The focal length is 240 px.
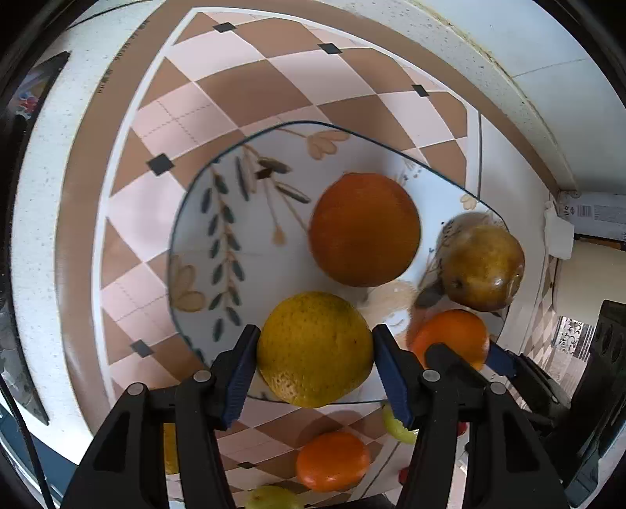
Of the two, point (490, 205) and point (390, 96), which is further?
point (490, 205)

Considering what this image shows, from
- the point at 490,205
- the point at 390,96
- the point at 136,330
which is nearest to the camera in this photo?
the point at 136,330

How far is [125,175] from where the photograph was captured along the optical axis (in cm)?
10.5

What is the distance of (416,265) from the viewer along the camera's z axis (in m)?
0.159

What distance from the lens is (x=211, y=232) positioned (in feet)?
0.365

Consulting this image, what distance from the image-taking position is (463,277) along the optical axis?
13.1 cm

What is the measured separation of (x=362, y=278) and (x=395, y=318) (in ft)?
0.247

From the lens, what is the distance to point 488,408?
4.9cm

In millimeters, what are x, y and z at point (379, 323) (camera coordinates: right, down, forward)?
(45, 40, 158)

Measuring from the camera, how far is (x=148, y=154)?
0.107 metres

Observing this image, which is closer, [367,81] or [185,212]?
[185,212]

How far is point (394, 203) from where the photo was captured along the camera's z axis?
0.090m

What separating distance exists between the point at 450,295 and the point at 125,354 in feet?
0.767

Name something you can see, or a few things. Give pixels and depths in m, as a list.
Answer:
- yellow-green citrus (315, 348): 0.092 m
- checkered mat (242, 90): 0.116 m

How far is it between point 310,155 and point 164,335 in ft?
0.458

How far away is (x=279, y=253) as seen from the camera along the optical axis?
0.432 feet

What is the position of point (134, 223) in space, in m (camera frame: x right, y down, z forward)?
(-0.108, -0.026, 0.112)

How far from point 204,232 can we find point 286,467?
224mm
